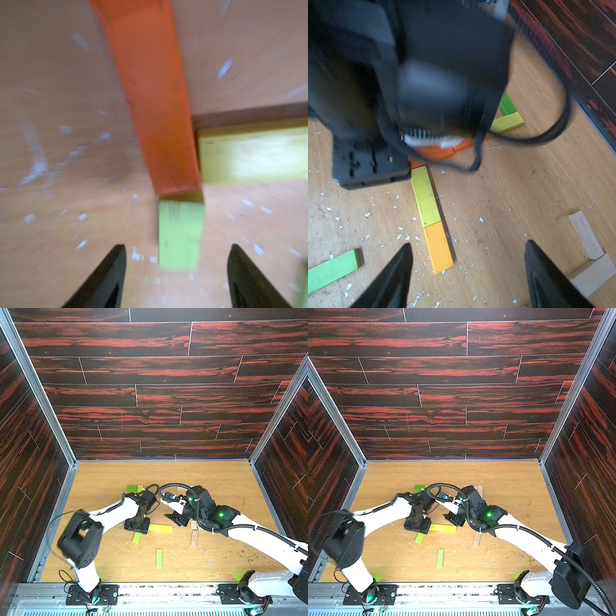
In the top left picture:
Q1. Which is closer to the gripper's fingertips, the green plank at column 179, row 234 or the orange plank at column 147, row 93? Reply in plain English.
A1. That's the green plank.

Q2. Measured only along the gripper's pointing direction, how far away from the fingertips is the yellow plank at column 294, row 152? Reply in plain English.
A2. 24 mm.

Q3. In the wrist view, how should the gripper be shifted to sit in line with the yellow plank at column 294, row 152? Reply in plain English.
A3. I'd say 67 mm right and 46 mm up.

